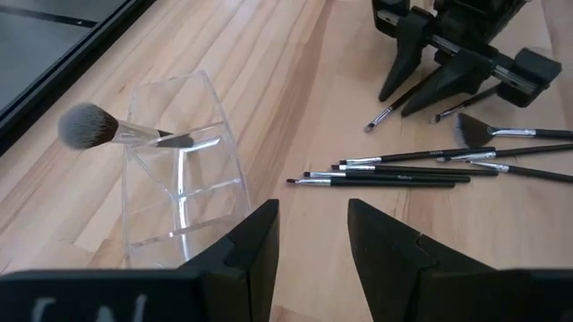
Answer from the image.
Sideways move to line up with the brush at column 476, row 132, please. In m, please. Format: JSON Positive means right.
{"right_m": 0.166}
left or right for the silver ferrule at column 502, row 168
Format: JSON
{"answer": "right"}
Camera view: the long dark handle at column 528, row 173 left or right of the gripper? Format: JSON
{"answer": "right"}
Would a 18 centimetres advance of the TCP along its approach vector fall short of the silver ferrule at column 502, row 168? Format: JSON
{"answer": false}
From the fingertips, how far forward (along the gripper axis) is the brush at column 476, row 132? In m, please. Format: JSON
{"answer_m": 0.169}
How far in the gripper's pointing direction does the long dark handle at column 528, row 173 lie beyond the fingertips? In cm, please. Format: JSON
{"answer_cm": 13.3}
